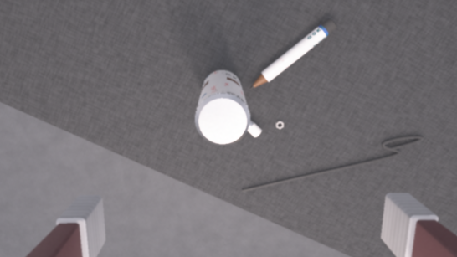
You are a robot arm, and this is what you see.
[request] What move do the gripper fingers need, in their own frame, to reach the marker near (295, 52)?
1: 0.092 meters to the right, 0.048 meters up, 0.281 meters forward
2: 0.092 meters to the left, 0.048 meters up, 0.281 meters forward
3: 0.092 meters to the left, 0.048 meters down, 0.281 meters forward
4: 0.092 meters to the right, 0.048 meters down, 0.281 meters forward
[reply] 1: 0.092 meters to the right, 0.048 meters up, 0.281 meters forward
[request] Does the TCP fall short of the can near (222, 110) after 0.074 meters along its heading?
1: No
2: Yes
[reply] 2: Yes
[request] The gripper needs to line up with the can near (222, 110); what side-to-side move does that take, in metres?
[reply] 0.005 meters to the left.
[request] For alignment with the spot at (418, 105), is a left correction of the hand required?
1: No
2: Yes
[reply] 1: No
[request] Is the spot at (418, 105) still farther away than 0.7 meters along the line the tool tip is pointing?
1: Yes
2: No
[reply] 2: No
